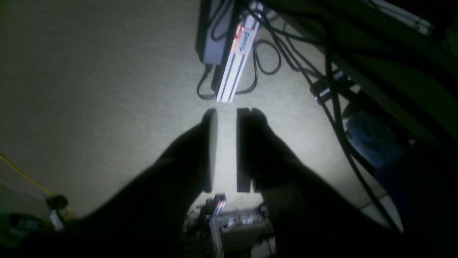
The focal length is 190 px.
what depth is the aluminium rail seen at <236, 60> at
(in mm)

Roughly 575 millimetres.

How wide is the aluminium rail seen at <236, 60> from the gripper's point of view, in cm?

Somewhere near 5.4 centimetres.

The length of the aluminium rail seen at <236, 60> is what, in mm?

Best guess, 275 millimetres.

